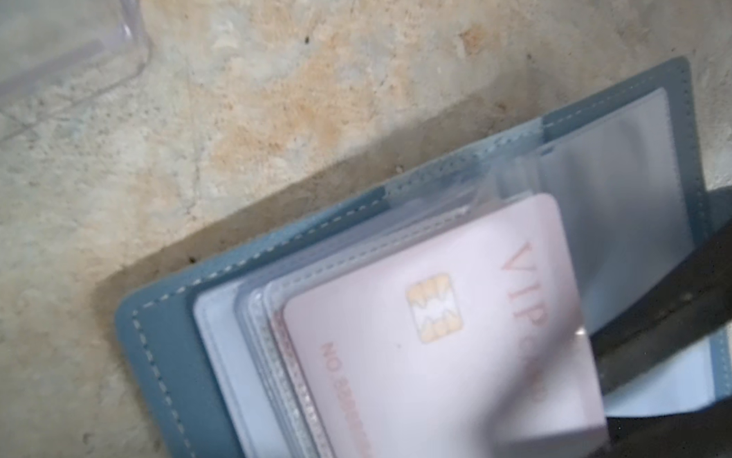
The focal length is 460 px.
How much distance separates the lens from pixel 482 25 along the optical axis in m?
0.13

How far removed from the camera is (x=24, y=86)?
73mm

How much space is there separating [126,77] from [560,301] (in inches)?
3.55

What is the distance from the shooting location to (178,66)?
0.09 meters

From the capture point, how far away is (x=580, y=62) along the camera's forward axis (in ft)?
0.51

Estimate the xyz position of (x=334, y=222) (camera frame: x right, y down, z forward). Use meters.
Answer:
(-0.007, -0.001, 0.093)

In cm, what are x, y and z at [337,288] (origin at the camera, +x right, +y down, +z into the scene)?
(-0.6, 1.0, 8.3)

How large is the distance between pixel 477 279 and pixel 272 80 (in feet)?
0.19

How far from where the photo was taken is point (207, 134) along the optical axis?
91 millimetres

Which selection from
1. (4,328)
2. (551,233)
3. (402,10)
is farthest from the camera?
(402,10)

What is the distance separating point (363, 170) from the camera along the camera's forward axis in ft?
0.36

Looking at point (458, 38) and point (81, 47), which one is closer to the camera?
point (81, 47)

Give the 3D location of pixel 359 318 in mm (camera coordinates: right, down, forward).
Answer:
(-2, 16, 85)

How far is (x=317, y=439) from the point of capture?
0.09 metres

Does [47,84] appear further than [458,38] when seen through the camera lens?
No

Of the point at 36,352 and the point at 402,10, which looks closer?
the point at 36,352

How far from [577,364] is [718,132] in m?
0.15

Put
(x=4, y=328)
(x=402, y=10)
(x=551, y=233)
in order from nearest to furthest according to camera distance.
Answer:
(x=4, y=328)
(x=551, y=233)
(x=402, y=10)

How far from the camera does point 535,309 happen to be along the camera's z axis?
92 mm

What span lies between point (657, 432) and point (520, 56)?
0.10 meters

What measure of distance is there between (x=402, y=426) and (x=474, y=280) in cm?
3.0

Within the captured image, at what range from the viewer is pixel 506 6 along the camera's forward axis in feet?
0.45
